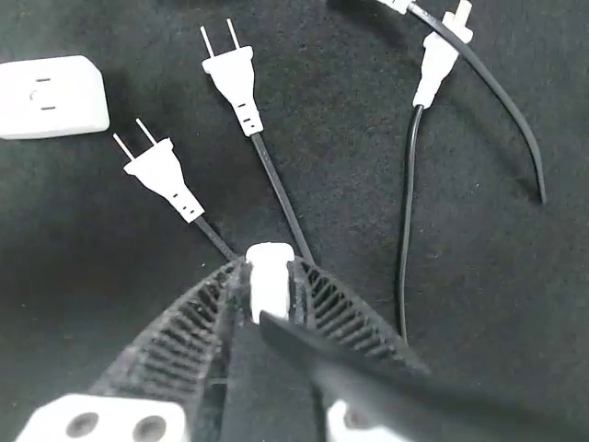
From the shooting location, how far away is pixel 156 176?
19.6 centimetres

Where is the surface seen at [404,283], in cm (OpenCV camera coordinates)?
(6.0, 3.6, 21.8)

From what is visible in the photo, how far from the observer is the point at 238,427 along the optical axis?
0.21m

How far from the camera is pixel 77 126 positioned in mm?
183

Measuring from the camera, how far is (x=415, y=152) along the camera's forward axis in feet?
0.71

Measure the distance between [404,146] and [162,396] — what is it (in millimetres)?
174

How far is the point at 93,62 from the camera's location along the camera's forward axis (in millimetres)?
196

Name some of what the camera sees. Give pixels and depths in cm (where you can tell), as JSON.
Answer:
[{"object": "loose plug", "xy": [161, 170], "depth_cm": 19.7}, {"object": "white plug", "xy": [270, 288]}]

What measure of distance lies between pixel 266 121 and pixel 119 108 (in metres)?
0.07

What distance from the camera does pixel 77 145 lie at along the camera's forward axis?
0.20m

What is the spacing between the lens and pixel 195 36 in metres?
0.20

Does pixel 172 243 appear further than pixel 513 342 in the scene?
No

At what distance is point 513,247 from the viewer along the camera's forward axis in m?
0.23

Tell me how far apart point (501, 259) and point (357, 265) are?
0.258 feet

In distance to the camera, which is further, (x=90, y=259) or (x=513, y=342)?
(x=513, y=342)

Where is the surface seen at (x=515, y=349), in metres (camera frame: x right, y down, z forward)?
(0.123, 0.073, 0.227)

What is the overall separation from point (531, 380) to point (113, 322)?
0.22 metres

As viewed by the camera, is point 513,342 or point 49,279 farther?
point 513,342
